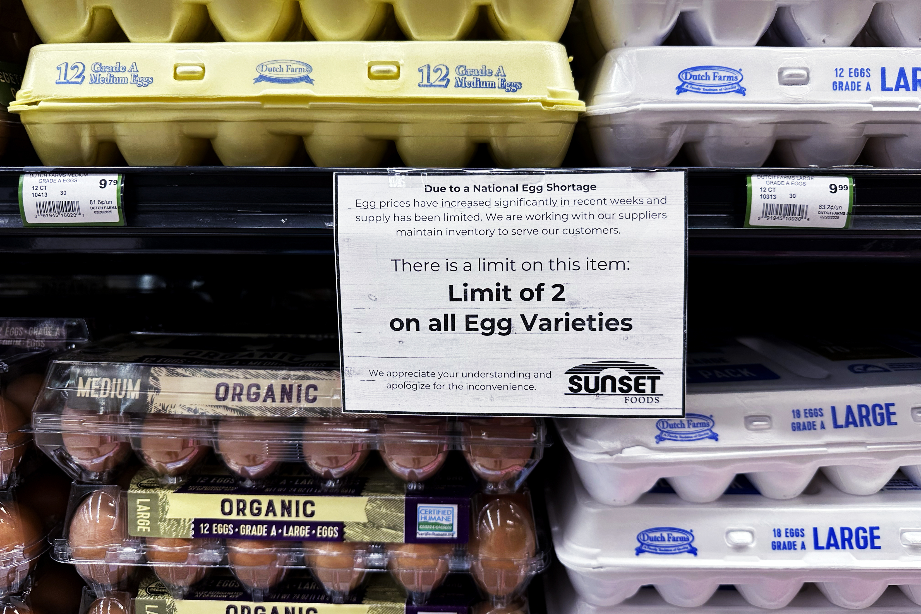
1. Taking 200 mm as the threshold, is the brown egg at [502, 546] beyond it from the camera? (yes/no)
Yes
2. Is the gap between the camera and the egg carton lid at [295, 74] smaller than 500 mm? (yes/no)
Yes
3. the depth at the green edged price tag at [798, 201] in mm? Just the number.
330
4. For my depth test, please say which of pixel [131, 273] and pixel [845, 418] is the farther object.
pixel [131, 273]
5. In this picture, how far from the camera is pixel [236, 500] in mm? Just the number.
403
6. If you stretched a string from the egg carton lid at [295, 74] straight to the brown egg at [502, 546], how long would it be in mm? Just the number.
289
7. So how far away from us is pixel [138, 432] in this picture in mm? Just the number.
406
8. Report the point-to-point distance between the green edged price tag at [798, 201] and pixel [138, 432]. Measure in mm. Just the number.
388
